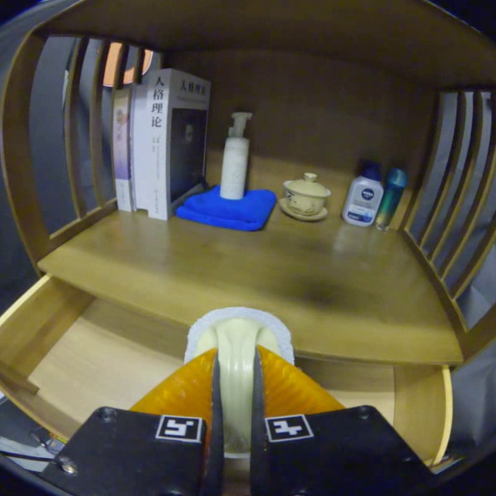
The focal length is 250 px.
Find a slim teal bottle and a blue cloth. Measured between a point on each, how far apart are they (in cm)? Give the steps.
Slim teal bottle: at (396, 183), depth ≈ 37.0 cm
Blue cloth: at (242, 214), depth ≈ 36.9 cm
Difference in the image plane ≈ 29.1 cm
Depth difference = 37.0 - 36.9 = 0.1 cm
Distance = √(difference in the image plane² + depth difference²) = √(29.1² + 0.1²) = 29.1 cm
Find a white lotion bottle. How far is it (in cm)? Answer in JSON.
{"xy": [235, 150], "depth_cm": 39.6}
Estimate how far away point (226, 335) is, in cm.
15.1
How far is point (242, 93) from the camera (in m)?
0.365
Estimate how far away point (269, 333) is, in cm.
16.3
